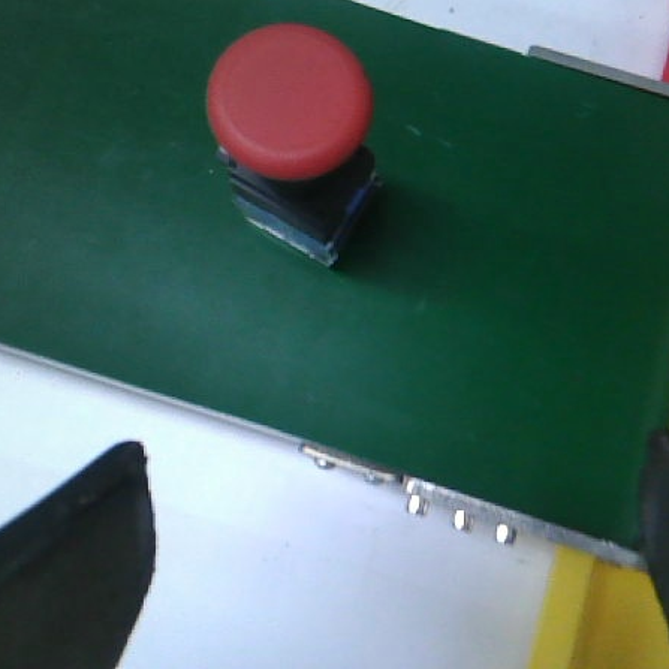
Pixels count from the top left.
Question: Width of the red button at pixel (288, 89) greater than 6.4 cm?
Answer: nope

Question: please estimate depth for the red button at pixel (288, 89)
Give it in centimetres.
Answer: ~16.8 cm

